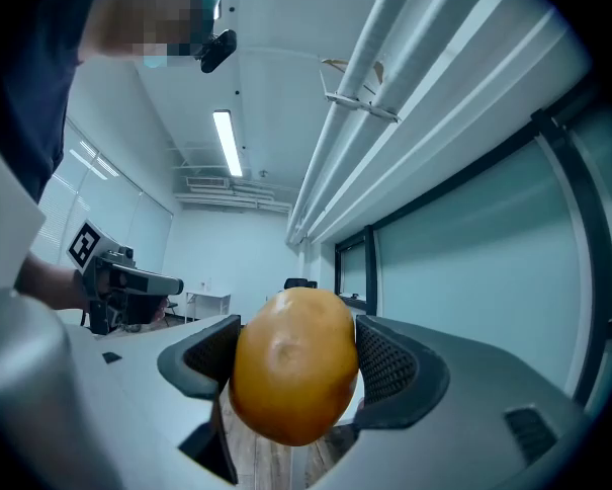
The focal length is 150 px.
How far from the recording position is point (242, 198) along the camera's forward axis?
10.348ft

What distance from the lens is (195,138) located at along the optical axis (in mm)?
2081

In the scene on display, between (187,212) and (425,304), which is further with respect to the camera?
(187,212)

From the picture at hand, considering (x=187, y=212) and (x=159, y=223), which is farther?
(x=187, y=212)

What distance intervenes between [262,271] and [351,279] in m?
2.070

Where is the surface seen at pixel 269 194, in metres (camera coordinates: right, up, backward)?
(-0.839, 1.159, -3.374)

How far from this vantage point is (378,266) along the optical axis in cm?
159.5

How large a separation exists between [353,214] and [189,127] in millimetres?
3059

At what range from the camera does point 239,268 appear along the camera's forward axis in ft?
10.781

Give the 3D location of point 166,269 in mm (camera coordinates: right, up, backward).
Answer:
(-3223, -596, -2762)

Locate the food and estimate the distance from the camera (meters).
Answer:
(293,365), 0.057 meters

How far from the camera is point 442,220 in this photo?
88.6 cm

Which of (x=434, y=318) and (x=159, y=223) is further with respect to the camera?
(x=159, y=223)

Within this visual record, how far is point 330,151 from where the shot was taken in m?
0.964

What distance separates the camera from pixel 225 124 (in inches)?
55.65

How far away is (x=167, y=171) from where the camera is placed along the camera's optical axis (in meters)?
2.420

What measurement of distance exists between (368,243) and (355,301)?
764 millimetres

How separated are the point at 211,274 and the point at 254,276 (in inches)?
38.66
